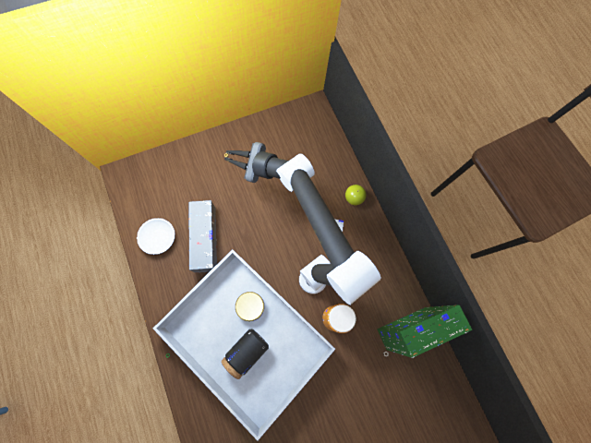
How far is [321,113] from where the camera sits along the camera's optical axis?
4.023 feet

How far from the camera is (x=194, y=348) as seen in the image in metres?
1.004

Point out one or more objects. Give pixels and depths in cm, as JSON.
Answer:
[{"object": "box", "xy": [424, 329], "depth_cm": 83.1}, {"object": "jar", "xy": [339, 318], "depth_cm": 89.7}, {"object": "can", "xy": [249, 306], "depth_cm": 100.6}]

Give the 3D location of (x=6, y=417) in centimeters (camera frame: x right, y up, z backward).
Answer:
(-127.8, -86.6, -153.6)

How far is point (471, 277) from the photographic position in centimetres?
176.4

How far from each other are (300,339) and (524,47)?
2.305m

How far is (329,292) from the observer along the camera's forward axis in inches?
41.80

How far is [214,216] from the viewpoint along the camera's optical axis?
1.095 m

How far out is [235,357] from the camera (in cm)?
93.1

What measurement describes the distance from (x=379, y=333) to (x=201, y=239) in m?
0.592

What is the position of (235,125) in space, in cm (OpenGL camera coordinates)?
(-20.9, 33.1, -120.3)

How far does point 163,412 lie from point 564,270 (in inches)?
81.70

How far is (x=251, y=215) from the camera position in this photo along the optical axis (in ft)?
3.672

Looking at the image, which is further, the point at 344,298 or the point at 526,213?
the point at 526,213

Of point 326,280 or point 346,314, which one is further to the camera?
point 346,314

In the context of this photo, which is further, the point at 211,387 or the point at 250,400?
the point at 250,400

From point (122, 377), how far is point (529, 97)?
266.1 centimetres

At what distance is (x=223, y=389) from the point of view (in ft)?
3.207
